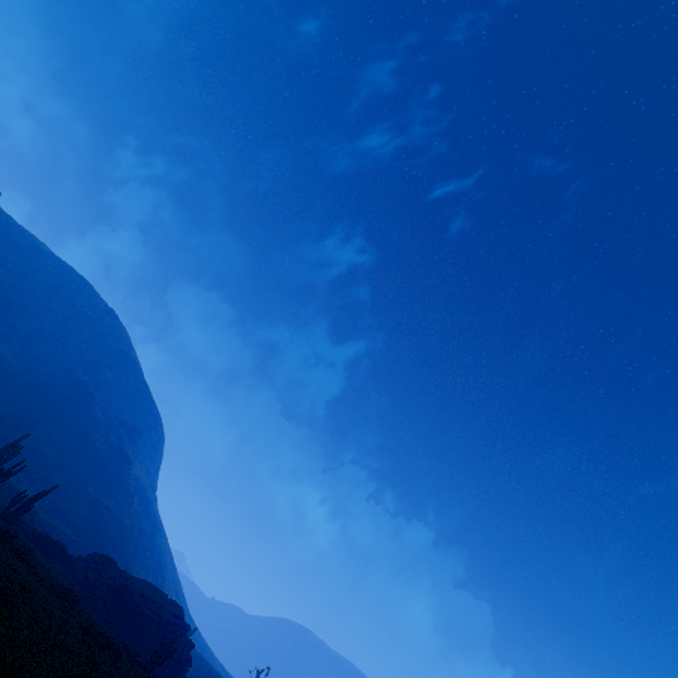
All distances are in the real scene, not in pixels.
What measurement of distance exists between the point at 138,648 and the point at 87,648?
103 ft

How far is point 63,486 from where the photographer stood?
74774mm

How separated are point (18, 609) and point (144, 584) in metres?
40.3

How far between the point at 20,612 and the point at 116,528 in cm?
7738

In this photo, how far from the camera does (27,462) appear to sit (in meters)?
72.6

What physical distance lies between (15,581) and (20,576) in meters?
2.07

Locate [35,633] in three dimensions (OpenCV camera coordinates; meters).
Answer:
(-6.64, 6.53, 10.45)

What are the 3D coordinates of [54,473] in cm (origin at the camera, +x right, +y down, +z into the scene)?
(-4338, 2117, 7548)

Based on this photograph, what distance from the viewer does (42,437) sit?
257ft

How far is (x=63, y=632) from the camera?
13669 mm

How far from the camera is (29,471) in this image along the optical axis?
71.8 meters

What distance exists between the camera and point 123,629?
39.0 meters

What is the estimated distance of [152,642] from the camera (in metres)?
40.7

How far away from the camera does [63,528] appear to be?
68.3 meters

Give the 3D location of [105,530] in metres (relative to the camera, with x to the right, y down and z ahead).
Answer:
(-36.23, 30.38, 75.28)

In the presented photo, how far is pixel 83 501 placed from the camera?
7494 centimetres
